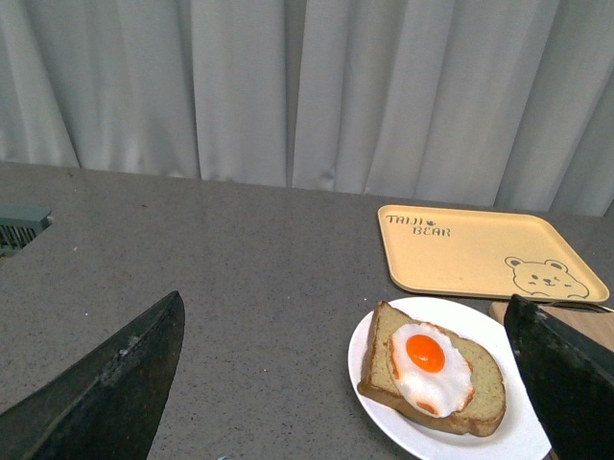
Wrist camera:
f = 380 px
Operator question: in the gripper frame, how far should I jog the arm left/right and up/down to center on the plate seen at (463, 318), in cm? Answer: It's 17.8 centimeters right and 24.7 centimeters down.
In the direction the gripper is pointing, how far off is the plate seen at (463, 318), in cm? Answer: 26.6 centimeters ahead.
